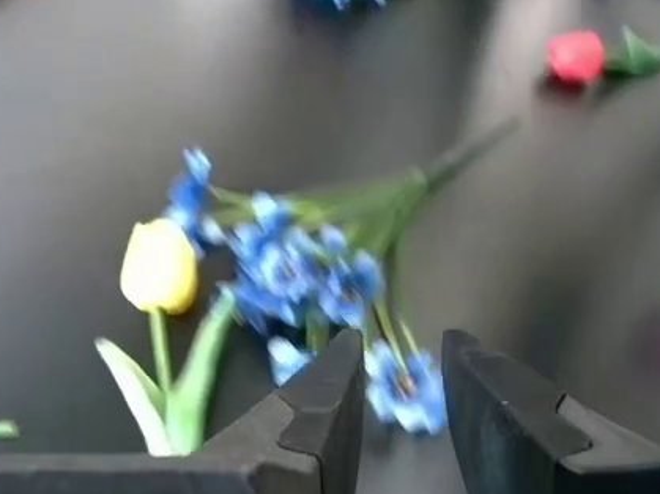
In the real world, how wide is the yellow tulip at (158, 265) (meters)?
0.039 meters
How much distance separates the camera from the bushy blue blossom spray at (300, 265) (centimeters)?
25.7 centimeters
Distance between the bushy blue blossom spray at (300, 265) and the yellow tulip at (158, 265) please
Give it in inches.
3.1 inches
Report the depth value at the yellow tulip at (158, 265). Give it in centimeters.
27.0 centimeters
